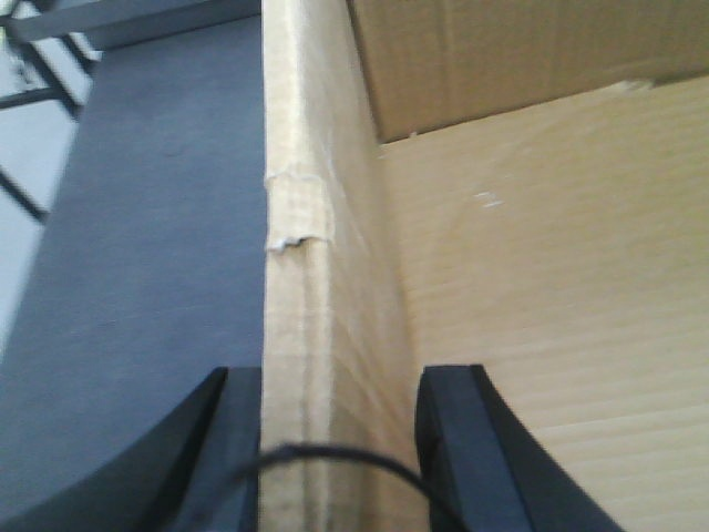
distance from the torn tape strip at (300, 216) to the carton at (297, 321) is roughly 2cm
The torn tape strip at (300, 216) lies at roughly 11cm from the camera.
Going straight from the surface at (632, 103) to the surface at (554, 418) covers 19cm.
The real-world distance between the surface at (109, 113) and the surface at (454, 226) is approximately 65cm.
